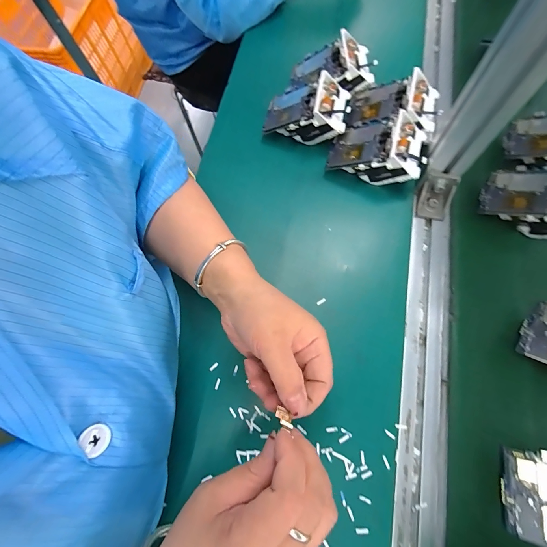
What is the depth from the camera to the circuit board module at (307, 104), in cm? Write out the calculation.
Edge pixels: (268, 108), (346, 108)
Actual size across the view ~ 11.1 cm
Size in the image = 346 - 268 = 78 px
Focal length ~ 290 px
Depth = focal length * actual size / size in the image = 290 * 11.1 / 78 = 41.3 cm
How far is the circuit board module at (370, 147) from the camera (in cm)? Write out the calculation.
Edge pixels: (327, 157), (425, 157)
Actual size across the view ~ 12.8 cm
Size in the image = 425 - 327 = 98 px
Depth = focal length * actual size / size in the image = 290 * 12.8 / 98 = 37.9 cm
